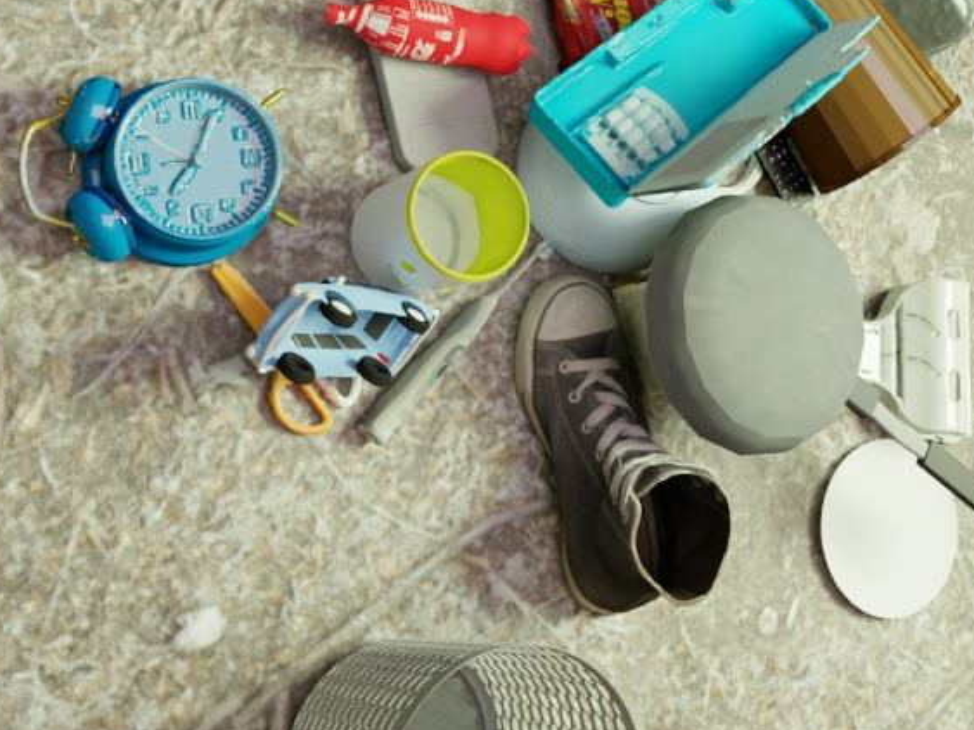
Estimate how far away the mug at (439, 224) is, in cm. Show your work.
Edge pixels: (350, 227), (529, 227)
Physical size parallel to the image plane ~ 11.6 cm
Size in pixels = 529 - 350 = 179 px
Focal length ~ 1590 px
Distance from the camera = focal length * physical size / size in pixels = 1590 * 11.6 / 179 = 103.0 cm
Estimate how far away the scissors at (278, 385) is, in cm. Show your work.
Edge pixels: (210, 272), (336, 419)
Physical size parallel to the image plane ~ 12.3 cm
Size in pixels = sqrt((336 - 210)**2 + (419 - 272)**2) = 194 px
Distance from the camera = focal length * physical size / size in pixels = 1590 * 12.3 / 194 = 100.8 cm
